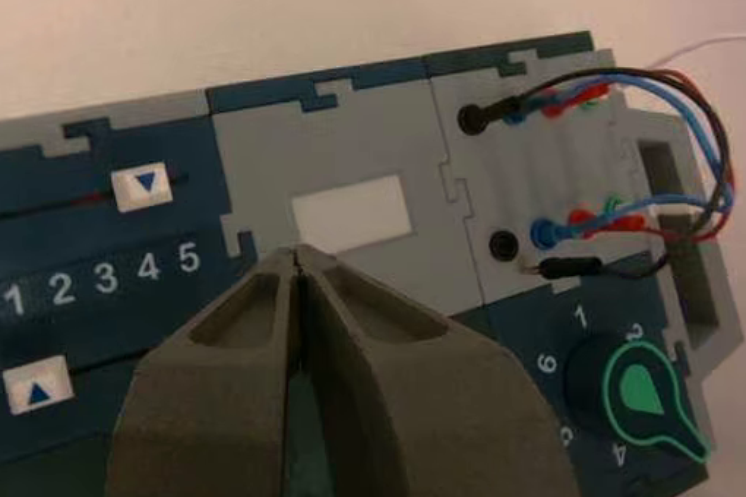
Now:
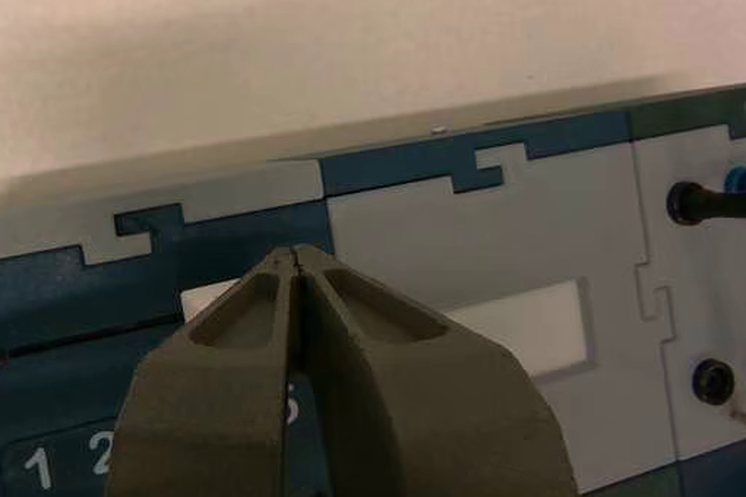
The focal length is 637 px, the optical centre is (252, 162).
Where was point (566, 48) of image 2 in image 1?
[408, 40]
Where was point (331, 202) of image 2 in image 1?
[215, 117]
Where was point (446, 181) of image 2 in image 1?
[297, 104]
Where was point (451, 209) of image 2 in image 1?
[302, 124]
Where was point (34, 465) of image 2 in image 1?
[10, 297]
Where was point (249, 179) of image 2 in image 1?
[156, 101]
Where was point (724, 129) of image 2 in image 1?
[495, 70]
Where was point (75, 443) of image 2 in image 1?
[39, 281]
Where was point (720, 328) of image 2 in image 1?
[506, 207]
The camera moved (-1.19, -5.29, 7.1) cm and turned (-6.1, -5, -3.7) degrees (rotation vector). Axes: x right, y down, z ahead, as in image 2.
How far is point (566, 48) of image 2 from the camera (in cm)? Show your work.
Same point in image 1: (408, 40)
Lens distortion: small
Corrected for the turn = (408, 40) rotated by (6.1, 5, 3.7) degrees = (484, -23)
Parallax in x = 484 − 566 = -82 px
Pixels from centre = 484 − 252 = 232 px
Depth = (focal length × move right − pixels from centre × move ahead) / parallax = (637 × (-1.19) − 232 × 7.1) / (-82) = (-758.03 − 1647.2) / (-82) = -2405.23 / (-82) = 29.3 cm
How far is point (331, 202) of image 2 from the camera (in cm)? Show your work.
Same point in image 1: (215, 117)
Lens distortion: small
Corrected for the turn = (215, 117) rotated by (6.1, 5, 3.7) degrees = (276, 48)
Parallax in y = 48 − 202 = -154 px
Pixels from centre = 48 − 162 = -114 px
Depth = (focal length × move down − pixels from centre × move ahead) / parallax = (637 × (-5.29) − (-114) × 7.1) / (-154) = (-3369.73 − (-809.4)) / (-154) = -2560.33 / (-154) = 16.6 cm
